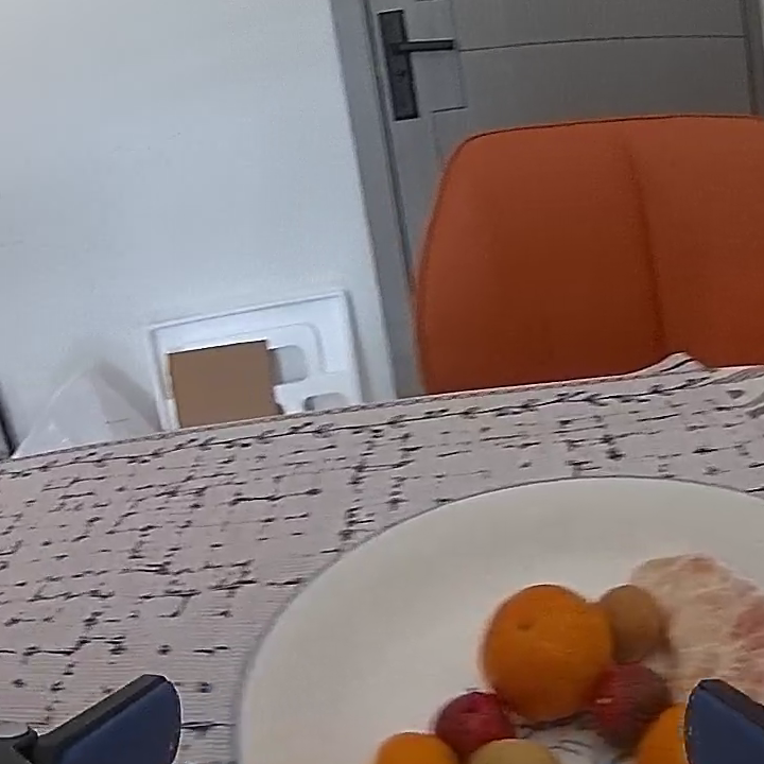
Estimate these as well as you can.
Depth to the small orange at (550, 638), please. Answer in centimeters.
22.6 centimeters
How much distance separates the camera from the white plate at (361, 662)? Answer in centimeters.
25.7 centimeters
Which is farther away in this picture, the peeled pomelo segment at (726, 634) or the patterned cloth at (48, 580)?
the patterned cloth
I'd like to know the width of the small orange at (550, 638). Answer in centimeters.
3.7 centimeters
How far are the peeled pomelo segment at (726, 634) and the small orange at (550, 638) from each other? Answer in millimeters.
60 millimeters
